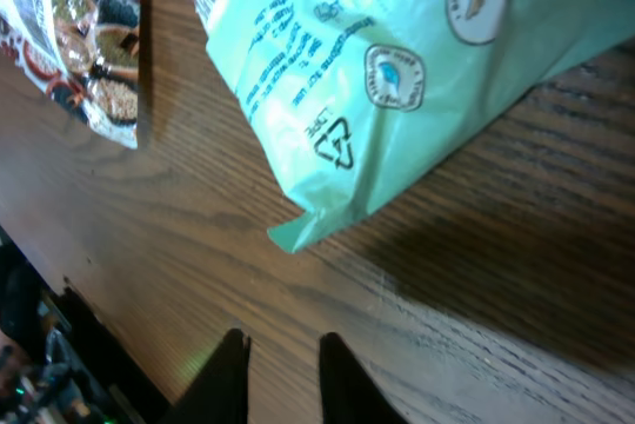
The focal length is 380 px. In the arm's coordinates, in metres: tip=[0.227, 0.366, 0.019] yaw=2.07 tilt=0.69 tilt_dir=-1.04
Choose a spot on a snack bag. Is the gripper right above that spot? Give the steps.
Snack bag: at (68, 39)
Where the gripper would land: (353, 295)
Offset right in the image ≈ -0.103 m
Offset up in the image ≈ 0.069 m
Image right, in the arm's axes = (cos(yaw), sin(yaw)) = (cos(2.07), sin(2.07)) = (-0.479, 0.878)
Image up, in the arm's axes = (-sin(yaw), cos(yaw)) = (-0.878, -0.479)
Move = offset right × image right + offset up × image up = -0.103 × (-0.479, 0.878) + 0.069 × (-0.878, -0.479) = (-0.011, -0.123) m
New position = tip + move = (0.227, 0.366) + (-0.011, -0.123) = (0.216, 0.243) m
Length of the move = √((-0.011)² + (-0.123)²) = 0.123 m
Lined up (within 0.02 m)? 0.123 ≥ 0.02, so no
